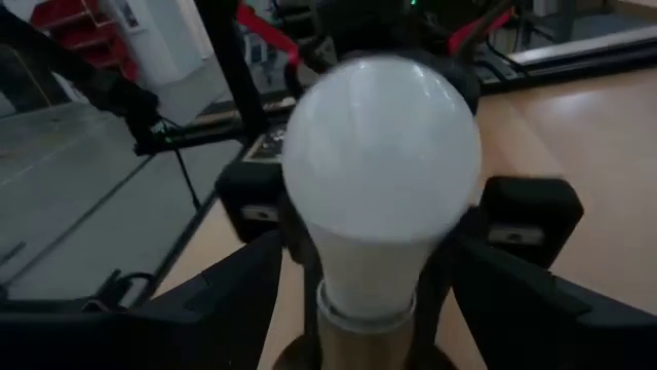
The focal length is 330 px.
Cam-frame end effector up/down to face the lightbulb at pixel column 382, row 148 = up
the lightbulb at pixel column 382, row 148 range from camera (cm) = 7.8
